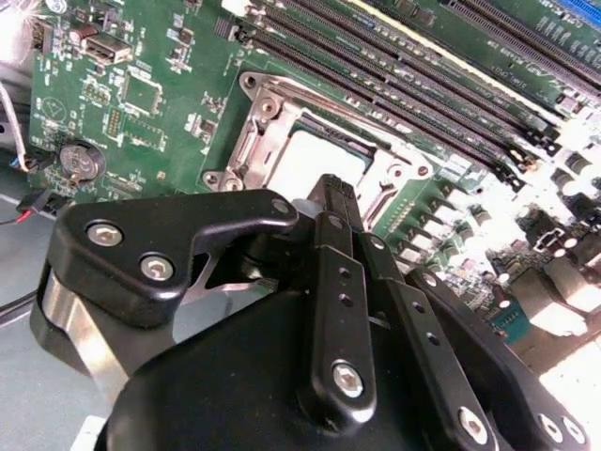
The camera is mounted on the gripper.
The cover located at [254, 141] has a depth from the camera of seven inches.
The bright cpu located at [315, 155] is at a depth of seven inches.
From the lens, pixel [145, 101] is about seven inches away.
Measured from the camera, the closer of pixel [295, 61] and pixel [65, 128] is pixel [295, 61].
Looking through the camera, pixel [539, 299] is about eight inches away.
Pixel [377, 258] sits five inches from the camera.
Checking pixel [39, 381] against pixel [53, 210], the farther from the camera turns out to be pixel [53, 210].
